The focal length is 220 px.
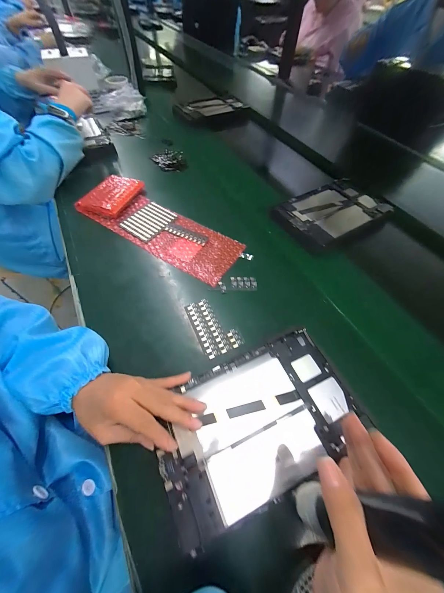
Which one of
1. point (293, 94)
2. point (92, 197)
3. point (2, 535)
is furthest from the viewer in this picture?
point (293, 94)

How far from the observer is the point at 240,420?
0.886 ft

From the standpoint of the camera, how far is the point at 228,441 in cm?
25.9

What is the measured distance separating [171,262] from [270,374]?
265 mm

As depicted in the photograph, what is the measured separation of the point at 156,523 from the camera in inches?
12.69

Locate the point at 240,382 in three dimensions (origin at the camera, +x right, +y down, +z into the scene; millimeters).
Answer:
(24, 113, 293)

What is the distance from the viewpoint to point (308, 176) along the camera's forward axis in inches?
29.62

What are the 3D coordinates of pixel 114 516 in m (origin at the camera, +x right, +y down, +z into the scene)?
(-0.152, 0.312, 0.315)

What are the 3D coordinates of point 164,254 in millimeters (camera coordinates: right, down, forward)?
(-111, -81, 428)

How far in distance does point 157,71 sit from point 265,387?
139.4 cm

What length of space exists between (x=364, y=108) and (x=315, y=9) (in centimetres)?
97.7

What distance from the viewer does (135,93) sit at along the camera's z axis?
71.1 cm

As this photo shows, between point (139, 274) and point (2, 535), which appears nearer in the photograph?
point (2, 535)

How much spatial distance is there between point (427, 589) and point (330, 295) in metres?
0.32

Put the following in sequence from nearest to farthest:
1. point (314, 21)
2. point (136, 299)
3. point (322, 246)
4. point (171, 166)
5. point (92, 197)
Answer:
1. point (136, 299)
2. point (322, 246)
3. point (92, 197)
4. point (171, 166)
5. point (314, 21)

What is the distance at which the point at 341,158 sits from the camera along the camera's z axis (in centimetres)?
98.4

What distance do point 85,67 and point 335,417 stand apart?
131.9 centimetres

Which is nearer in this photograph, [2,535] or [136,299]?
[2,535]

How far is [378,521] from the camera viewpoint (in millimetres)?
143

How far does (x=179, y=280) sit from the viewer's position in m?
0.40

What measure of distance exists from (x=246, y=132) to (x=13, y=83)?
686 mm

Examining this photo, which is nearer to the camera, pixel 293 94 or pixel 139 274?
pixel 139 274

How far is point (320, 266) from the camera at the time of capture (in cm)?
40.9
